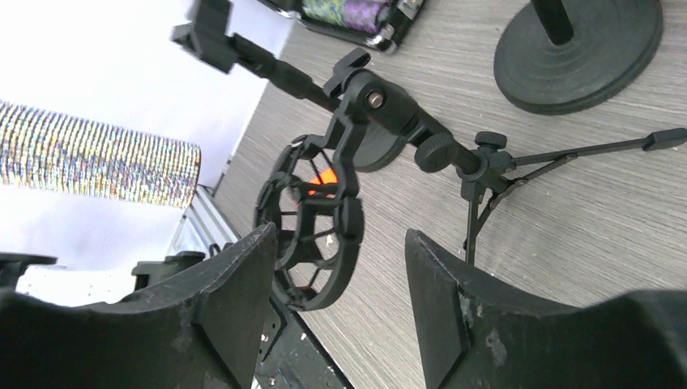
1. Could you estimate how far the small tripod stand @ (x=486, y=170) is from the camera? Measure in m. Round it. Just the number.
0.23
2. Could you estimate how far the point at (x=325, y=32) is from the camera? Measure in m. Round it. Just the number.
0.49
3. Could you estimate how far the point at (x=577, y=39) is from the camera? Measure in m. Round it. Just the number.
0.26
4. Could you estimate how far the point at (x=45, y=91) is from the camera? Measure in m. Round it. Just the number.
0.51
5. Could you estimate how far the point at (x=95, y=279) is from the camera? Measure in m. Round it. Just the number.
0.42
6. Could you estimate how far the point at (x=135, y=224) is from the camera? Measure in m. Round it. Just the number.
0.68
